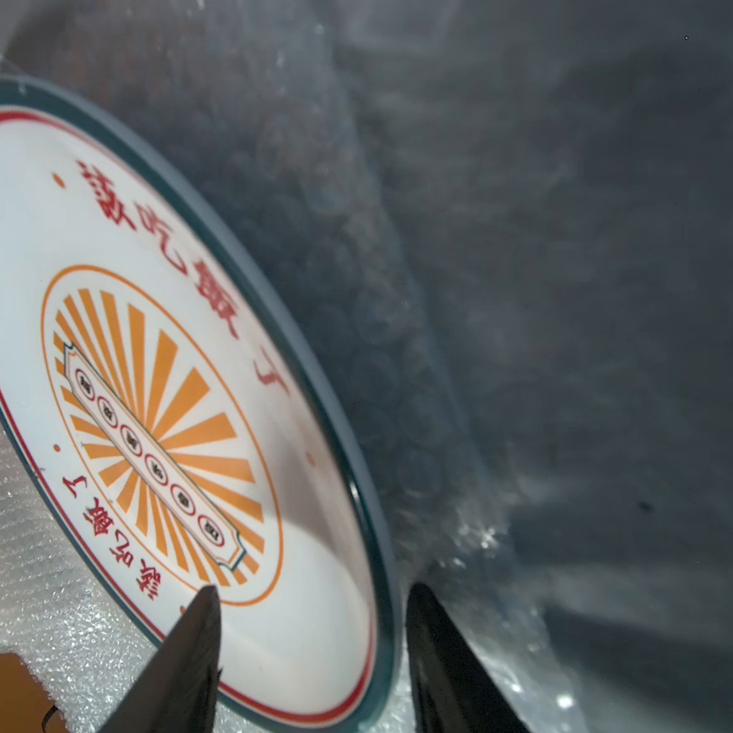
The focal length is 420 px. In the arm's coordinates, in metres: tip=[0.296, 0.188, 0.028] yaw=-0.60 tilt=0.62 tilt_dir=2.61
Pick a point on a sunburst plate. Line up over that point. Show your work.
Sunburst plate: at (142, 365)
Where the gripper would land: (337, 583)
Offset right in the picture ≈ -0.069 m
Offset up in the picture ≈ 0.032 m
Picture right, in the arm's axes = (cos(yaw), sin(yaw)) = (cos(-0.60), sin(-0.60)) = (0.825, -0.565)
Picture up, in the arm's axes = (-sin(yaw), cos(yaw)) = (0.565, 0.825)
Move = offset right · picture right + offset up · picture up = -0.069 · (0.825, -0.565) + 0.032 · (0.565, 0.825) = (-0.039, 0.065) m
New position = tip + move = (0.296, 0.188) + (-0.039, 0.065) = (0.257, 0.253) m
Distance to move = √((-0.039)² + 0.065²) = 0.076 m
Already lined up (within 0.02 m)? 0.076 ≥ 0.02, so no
